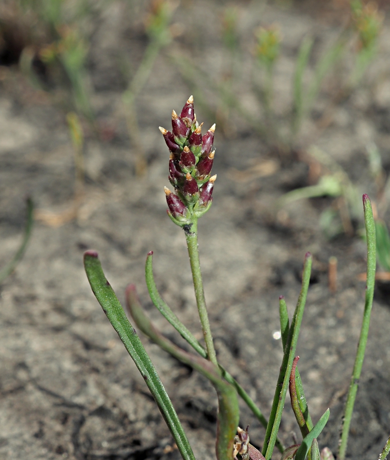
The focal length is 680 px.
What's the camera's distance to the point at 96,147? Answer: about 17.3 centimetres
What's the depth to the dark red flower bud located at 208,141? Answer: about 7.1 centimetres
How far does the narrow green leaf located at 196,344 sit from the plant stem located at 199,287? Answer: about 0.9 centimetres
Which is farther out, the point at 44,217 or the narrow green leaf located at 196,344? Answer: the point at 44,217
